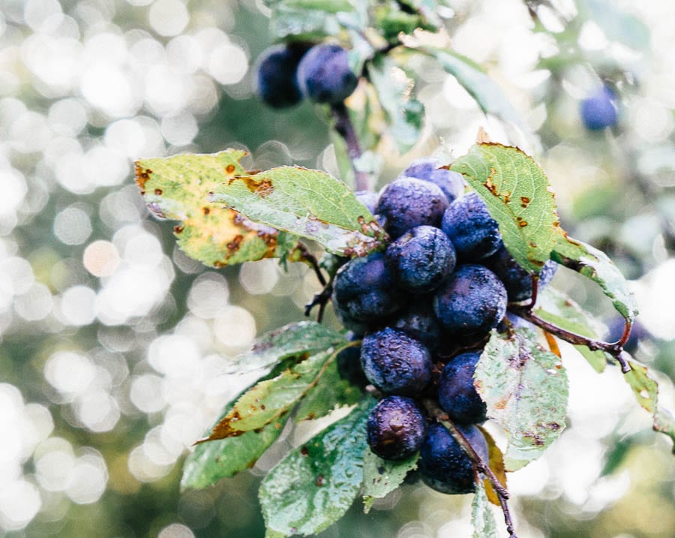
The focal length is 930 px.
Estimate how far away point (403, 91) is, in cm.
37.2
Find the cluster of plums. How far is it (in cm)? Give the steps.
Pixel: (429, 316)
Endpoints: (422, 478), (433, 160)
Span in pixels = sqrt((433 - 422)^2 + (478 - 160)^2) = 318 px
Actual span: about 9.0 cm
Distance from the camera = focal length * actual span / span in pixels = 930 * 9.0 / 318 = 26.3 cm
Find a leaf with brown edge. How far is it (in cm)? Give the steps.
Pixel: (205, 215)
Endpoints: (140, 160), (281, 256)
Span in pixels = sqrt((281 - 140)^2 + (256 - 160)^2) = 171 px
Actual span: about 5.4 cm
Distance from the camera = focal length * actual span / span in pixels = 930 * 5.4 / 171 = 29.4 cm
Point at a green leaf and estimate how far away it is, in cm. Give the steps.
Pixel: (305, 207)
Endpoints: (223, 183), (385, 234)
Span in pixels = sqrt((385 - 223)^2 + (234 - 183)^2) = 170 px
Actual span: about 4.8 cm
Distance from the camera = focal length * actual span / span in pixels = 930 * 4.8 / 170 = 26.3 cm
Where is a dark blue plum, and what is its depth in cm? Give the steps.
Pixel: (470, 302)
Endpoints: (448, 334), (491, 271)
Span in pixels = sqrt((491 - 448)^2 + (334 - 271)^2) = 76 px
Actual span: about 2.1 cm
Distance from the camera = focal length * actual span / span in pixels = 930 * 2.1 / 76 = 25.7 cm
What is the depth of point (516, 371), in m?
0.25
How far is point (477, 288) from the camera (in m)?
0.26
